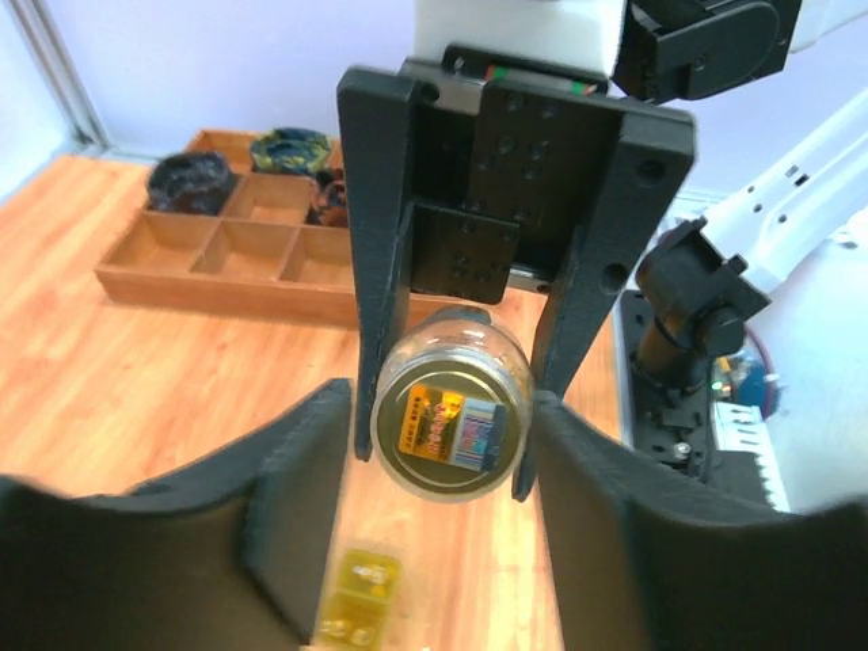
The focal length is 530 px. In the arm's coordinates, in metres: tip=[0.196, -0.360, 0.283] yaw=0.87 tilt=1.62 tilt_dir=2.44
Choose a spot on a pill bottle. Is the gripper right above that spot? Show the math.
Pill bottle: at (450, 417)
Spot straight below the gripper: (439, 396)
Gap right in the image ≈ 0.003 m
Gap up in the image ≈ -0.013 m
Image right, in the arm's axes = (cos(yaw), sin(yaw)) = (cos(0.87), sin(0.87)) = (0.645, 0.764)
Image up, in the arm's axes = (-sin(yaw), cos(yaw)) = (-0.764, 0.645)
Move = gap right × image right + gap up × image up = 0.003 × (0.645, 0.764) + (-0.013) × (-0.764, 0.645) = (0.012, -0.006) m
Target = tip + move = (0.196, -0.360) + (0.012, -0.006) = (0.208, -0.366) m
Length of the move = √(0.012² + (-0.006)²) = 0.013 m
Lined up (within 0.02 m)? 0.013 < 0.02, so yes
